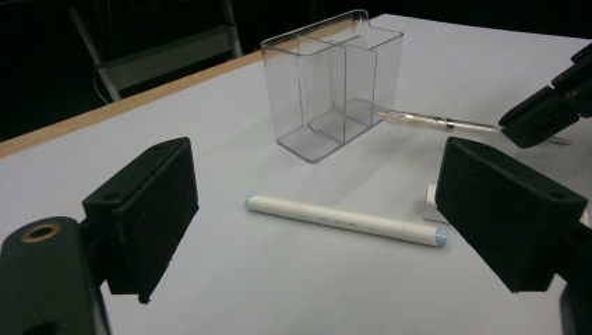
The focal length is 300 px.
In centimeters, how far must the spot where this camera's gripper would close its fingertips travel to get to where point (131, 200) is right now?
6.5

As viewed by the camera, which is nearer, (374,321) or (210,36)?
(374,321)

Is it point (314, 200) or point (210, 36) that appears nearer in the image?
point (314, 200)

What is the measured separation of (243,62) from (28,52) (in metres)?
1.362

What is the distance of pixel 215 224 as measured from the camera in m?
0.239

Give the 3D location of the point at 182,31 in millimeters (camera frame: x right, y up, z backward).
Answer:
(-679, 814, -1796)

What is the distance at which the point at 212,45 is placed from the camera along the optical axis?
1.785 m

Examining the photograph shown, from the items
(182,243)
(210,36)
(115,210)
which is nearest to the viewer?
(115,210)

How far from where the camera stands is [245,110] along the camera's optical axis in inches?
14.96

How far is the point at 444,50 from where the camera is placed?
47.0 cm

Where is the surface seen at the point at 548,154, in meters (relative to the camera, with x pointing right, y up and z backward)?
(0.221, 0.012, -0.263)

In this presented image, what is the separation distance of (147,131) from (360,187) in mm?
262

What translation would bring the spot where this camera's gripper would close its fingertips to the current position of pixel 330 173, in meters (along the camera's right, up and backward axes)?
(0.021, -0.003, -0.160)

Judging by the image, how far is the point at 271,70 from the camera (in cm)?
26.0

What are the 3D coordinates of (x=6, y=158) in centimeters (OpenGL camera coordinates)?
(-33.1, 1.1, -34.4)

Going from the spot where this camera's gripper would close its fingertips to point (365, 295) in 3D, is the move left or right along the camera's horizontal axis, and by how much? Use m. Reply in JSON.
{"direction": "right", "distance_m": 0.032}

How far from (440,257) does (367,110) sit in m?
0.158

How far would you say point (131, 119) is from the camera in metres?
0.390

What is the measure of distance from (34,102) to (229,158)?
5.513 feet

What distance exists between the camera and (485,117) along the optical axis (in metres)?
0.316

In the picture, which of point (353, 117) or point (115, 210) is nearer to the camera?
point (115, 210)

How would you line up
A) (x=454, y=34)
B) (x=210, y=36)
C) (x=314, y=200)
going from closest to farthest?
(x=314, y=200) < (x=454, y=34) < (x=210, y=36)

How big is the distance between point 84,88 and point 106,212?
1819 millimetres

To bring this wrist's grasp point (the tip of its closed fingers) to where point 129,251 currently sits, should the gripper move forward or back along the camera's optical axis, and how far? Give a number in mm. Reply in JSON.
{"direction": "back", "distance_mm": 45}

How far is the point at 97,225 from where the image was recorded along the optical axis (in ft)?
0.212

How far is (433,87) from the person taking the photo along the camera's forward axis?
38.2 centimetres

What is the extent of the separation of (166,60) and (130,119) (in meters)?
1.457
